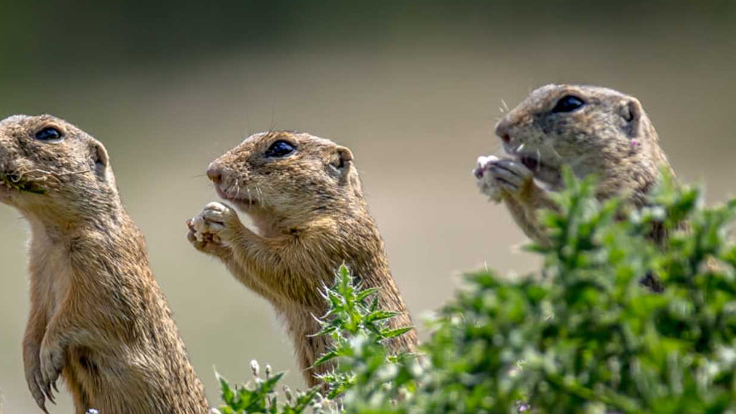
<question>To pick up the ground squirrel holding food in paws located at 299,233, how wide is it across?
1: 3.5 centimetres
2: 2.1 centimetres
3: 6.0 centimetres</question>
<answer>3</answer>
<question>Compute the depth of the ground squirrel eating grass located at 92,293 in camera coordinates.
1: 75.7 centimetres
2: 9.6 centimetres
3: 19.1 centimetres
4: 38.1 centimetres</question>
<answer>1</answer>
